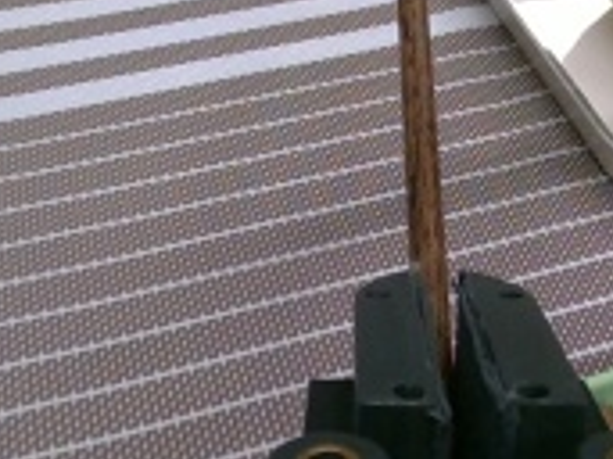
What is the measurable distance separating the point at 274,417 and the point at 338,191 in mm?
72

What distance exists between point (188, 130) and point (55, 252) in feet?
0.181

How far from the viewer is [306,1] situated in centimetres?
28.1

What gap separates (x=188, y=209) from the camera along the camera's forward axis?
0.720 feet

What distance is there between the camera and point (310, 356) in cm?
18.7

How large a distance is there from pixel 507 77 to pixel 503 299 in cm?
17.0

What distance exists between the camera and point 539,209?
0.214 m

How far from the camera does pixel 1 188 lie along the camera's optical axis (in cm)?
22.8

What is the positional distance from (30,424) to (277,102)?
12.1 centimetres

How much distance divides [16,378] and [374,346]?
128mm

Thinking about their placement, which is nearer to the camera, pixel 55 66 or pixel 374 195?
pixel 374 195

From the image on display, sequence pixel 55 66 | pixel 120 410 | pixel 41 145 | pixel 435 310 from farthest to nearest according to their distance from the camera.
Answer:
pixel 55 66 → pixel 41 145 → pixel 120 410 → pixel 435 310

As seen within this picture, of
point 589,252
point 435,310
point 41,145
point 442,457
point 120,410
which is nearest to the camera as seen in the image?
point 442,457

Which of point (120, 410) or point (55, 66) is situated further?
point (55, 66)

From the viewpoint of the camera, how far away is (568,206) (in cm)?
21.5

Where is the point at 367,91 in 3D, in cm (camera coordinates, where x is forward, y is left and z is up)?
(24.9, -2.0, 4.3)

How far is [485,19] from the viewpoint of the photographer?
27.0 cm

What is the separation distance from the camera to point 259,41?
26.7 centimetres

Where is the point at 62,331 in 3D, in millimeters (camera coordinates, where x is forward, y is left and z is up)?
(195, 60, -26)

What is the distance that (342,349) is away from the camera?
18.8 cm

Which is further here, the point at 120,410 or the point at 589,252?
the point at 589,252

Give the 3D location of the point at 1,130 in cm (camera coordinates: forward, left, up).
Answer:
(24.4, 9.1, 2.9)

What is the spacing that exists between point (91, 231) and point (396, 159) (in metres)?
0.088
